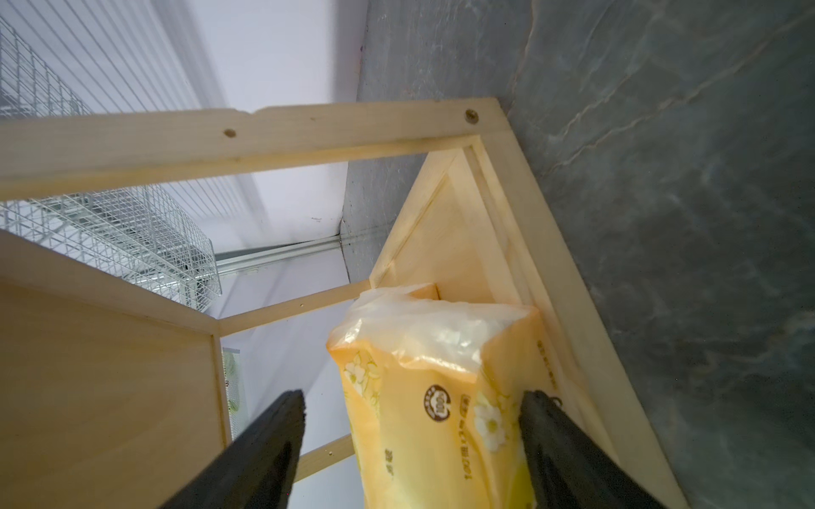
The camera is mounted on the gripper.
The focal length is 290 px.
Expressed in the hand's own frame, the displacement to the orange pack seen at (x=440, y=418) is 1 cm to the right, 1 cm down and 0 cm forward.
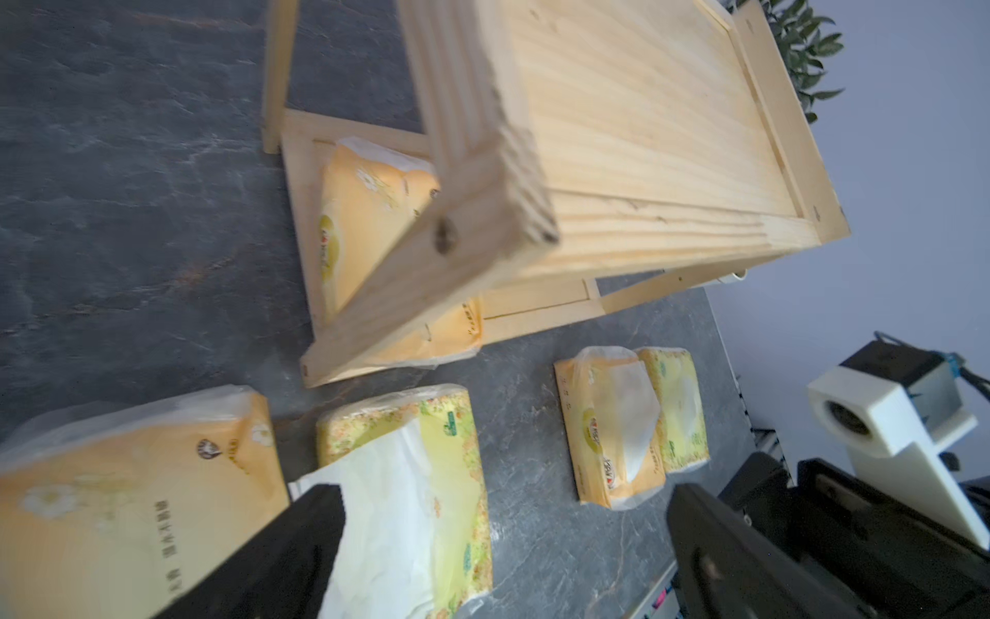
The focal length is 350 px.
Expressed in the hand's own frame, the displacement to the orange tissue box seen at (x=364, y=225) is 8 cm to the left, 3 cm up and 15 cm forward.
